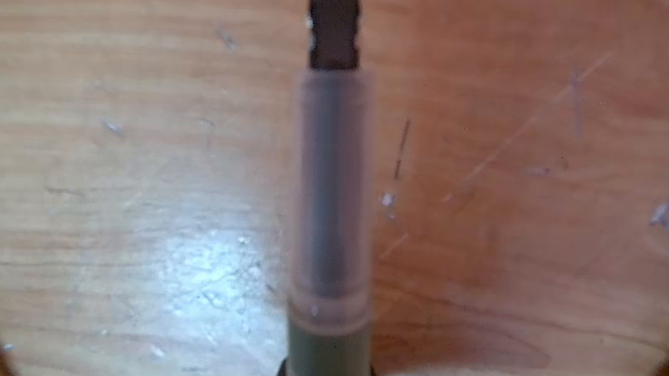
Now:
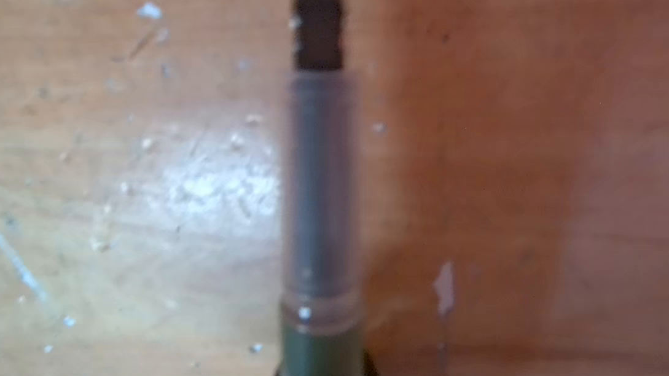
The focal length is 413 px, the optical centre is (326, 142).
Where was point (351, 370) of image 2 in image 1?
on the gripper
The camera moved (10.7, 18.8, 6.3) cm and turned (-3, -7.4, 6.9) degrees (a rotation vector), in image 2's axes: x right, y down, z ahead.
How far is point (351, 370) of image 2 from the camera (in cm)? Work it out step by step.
In image 1: it moves with the camera, so can't triangulate
Depth ≈ 6.3 cm
